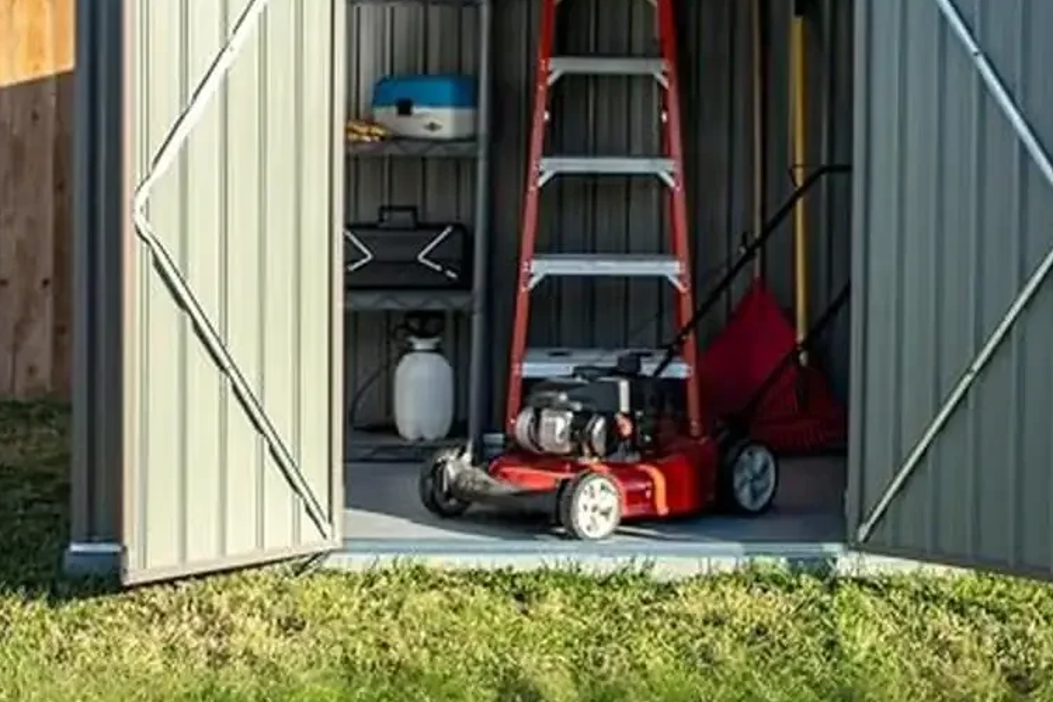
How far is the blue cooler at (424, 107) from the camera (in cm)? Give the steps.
Edges: (369, 107), (477, 107)
Actual size ≈ 39.9 cm
Apparent size = 477 - 369 = 108 px
Focal length ≈ 2340 px
Distance from the camera = focal length · actual size / apparent size = 2340 · 39.9 / 108 = 864.5 cm
